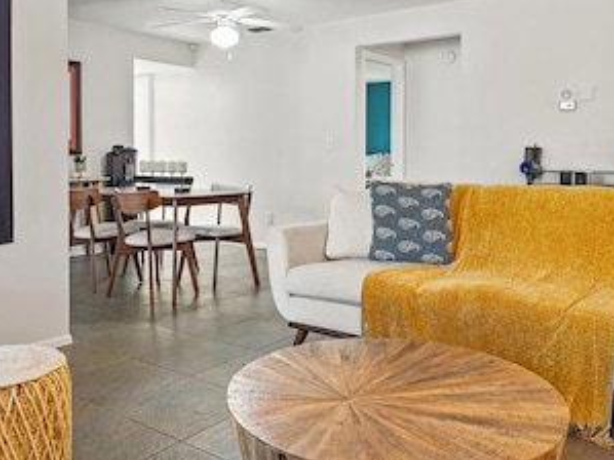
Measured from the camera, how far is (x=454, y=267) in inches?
121

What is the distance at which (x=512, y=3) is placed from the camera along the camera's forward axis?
484 cm

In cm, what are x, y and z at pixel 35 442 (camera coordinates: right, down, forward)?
(-75, 58, 177)

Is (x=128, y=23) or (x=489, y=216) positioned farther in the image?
(x=128, y=23)

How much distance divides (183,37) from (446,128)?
3.11 m

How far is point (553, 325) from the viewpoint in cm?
240

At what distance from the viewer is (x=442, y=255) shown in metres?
3.15

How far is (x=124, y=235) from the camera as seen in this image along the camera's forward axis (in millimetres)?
4402

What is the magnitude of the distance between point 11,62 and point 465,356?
8.01 feet

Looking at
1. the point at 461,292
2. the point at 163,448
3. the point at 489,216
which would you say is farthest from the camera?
the point at 489,216

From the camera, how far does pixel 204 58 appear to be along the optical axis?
7044 mm

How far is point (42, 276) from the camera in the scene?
3.13 meters

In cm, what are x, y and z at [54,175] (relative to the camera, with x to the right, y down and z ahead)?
(-132, -29, 315)

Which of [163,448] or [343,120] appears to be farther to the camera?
[343,120]

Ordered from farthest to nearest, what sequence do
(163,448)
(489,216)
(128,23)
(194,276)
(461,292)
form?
(128,23), (194,276), (489,216), (461,292), (163,448)

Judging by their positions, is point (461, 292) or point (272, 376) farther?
point (461, 292)

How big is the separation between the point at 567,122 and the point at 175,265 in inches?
125

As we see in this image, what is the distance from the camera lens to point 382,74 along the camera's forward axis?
6.98m

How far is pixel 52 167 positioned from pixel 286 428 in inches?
87.6

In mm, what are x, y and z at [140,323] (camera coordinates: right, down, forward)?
(-998, 545, 3731)

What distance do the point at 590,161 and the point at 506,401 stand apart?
11.7 ft

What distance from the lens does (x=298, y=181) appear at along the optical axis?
646 centimetres

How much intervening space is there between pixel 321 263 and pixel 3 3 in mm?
2016
